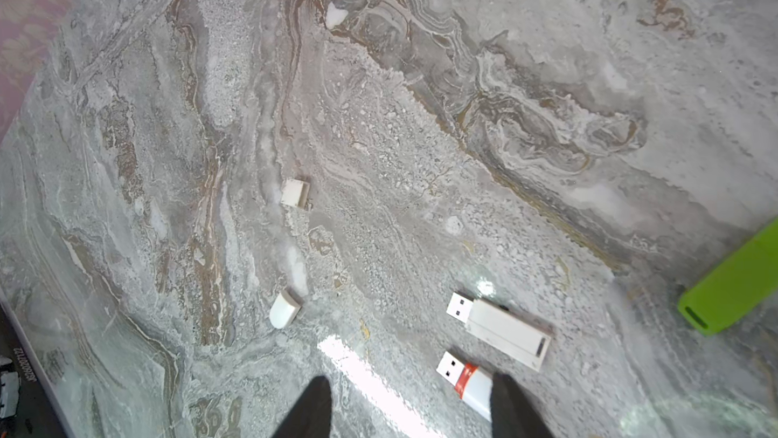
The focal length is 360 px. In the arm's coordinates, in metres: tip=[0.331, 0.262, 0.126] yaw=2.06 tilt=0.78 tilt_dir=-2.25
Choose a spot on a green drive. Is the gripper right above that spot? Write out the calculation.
Green drive: at (752, 274)
Where the gripper would land: (481, 341)
Offset right in the picture ≈ 0.117 m
Offset up in the picture ≈ 0.032 m
Picture right, in the arm's axes = (cos(yaw), sin(yaw)) = (cos(2.06), sin(2.06)) = (-0.470, 0.883)
Picture up, in the arm's axes = (-sin(yaw), cos(yaw)) = (-0.883, -0.470)
Move = offset right × picture right + offset up × picture up = 0.117 × (-0.470, 0.883) + 0.032 × (-0.883, -0.470) = (-0.083, 0.088) m
New position = tip + move = (0.331, 0.262) + (-0.083, 0.088) = (0.248, 0.350) m
Length of the move = √((-0.083)² + 0.088²) = 0.121 m
Lined up (within 0.02 m)? 0.121 ≥ 0.02, so no
